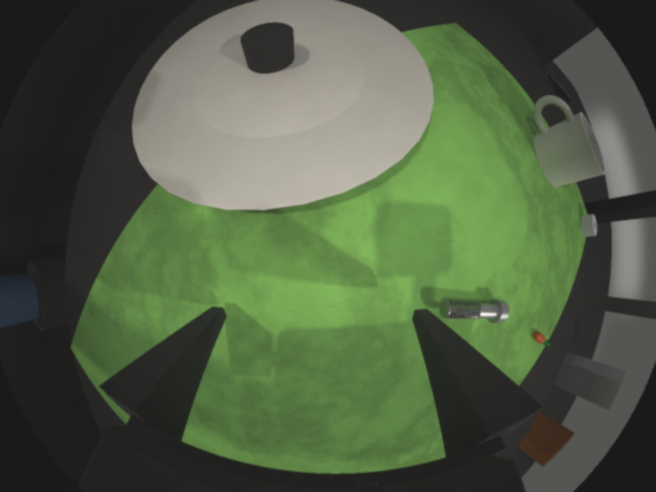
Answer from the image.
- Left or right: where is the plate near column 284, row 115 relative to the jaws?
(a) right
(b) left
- (b) left
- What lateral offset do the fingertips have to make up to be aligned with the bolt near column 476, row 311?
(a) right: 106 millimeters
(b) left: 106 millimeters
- (a) right: 106 millimeters
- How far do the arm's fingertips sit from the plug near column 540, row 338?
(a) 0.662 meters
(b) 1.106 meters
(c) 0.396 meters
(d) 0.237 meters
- (d) 0.237 meters
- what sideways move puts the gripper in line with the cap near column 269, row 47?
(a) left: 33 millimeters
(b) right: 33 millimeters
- (a) left: 33 millimeters
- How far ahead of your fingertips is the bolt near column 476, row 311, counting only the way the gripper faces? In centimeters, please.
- 0.8 centimeters
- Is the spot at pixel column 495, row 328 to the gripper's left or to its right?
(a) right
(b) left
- (a) right
